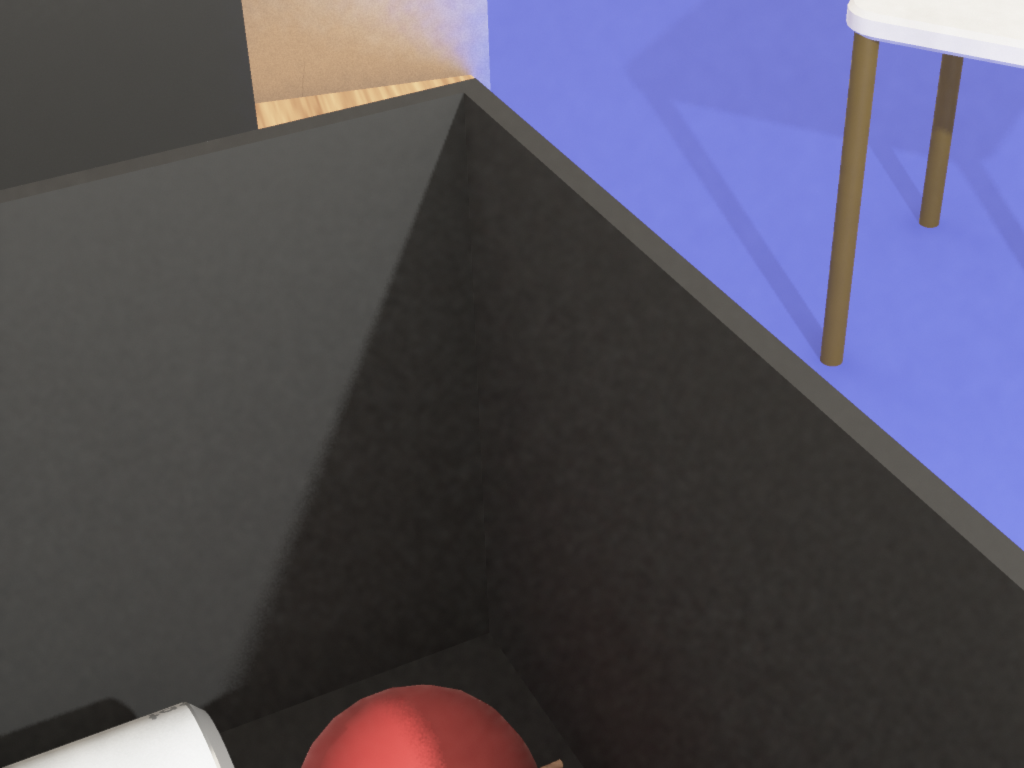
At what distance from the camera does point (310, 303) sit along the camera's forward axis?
478 millimetres

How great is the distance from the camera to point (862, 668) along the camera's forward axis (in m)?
0.350

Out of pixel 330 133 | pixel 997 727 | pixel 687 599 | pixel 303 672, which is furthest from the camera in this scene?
pixel 303 672

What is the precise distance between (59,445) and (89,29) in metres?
0.142

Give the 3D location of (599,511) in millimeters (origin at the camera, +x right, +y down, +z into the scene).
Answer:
(25, 37, 461)

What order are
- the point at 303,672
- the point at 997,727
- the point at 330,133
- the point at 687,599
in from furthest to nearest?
1. the point at 303,672
2. the point at 330,133
3. the point at 687,599
4. the point at 997,727

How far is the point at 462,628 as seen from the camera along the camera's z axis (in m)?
0.582

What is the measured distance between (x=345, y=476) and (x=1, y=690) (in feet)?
0.413

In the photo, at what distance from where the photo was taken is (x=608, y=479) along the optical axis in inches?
17.65

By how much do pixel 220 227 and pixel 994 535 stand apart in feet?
0.785

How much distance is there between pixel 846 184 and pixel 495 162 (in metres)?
1.429

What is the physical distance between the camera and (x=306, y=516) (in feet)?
1.708

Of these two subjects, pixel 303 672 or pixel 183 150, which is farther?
pixel 303 672

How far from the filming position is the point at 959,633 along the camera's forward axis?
312 millimetres

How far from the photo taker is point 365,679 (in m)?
0.573

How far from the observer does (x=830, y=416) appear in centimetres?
33.3

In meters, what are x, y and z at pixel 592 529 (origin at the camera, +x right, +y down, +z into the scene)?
(0.024, 0.043, 0.470)

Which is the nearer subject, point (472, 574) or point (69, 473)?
point (69, 473)

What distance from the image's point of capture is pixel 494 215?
469mm

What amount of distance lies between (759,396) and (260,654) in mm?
250

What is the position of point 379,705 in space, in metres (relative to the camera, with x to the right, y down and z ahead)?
(-0.038, 0.093, 0.461)

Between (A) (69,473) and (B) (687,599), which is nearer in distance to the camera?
(B) (687,599)

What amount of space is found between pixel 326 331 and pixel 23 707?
15.6cm
